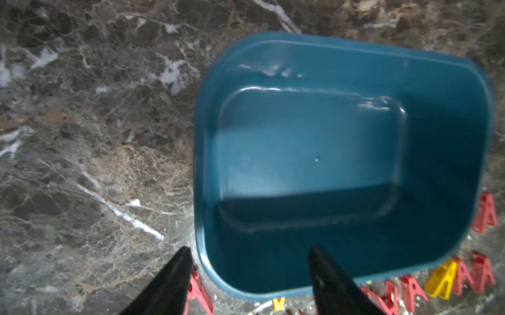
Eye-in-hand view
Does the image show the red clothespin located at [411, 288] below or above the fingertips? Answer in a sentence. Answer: In the image, the red clothespin located at [411, 288] is below the fingertips.
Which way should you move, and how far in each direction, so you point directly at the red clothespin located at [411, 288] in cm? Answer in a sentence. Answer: 21.9 cm to the right and 17.1 cm down should do it.
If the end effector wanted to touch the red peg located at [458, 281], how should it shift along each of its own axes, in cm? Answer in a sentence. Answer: The hand-frame displacement from the fingertips to the red peg located at [458, 281] is 30.7 cm to the right, 18.6 cm down and 8.8 cm forward.
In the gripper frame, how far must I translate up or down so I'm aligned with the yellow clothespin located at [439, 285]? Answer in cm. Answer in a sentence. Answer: The up/down offset of the yellow clothespin located at [439, 285] from the tool axis, in the end effector's frame, is 18.0 cm down.
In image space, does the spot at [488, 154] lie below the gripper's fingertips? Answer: No.
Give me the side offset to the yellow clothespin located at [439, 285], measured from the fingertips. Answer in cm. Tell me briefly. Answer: Close to 26.8 cm to the right.
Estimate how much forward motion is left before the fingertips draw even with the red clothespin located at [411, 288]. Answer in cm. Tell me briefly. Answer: Around 7.2 cm to go.
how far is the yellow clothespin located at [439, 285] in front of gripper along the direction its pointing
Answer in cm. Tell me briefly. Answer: The yellow clothespin located at [439, 285]: 7.9 cm.
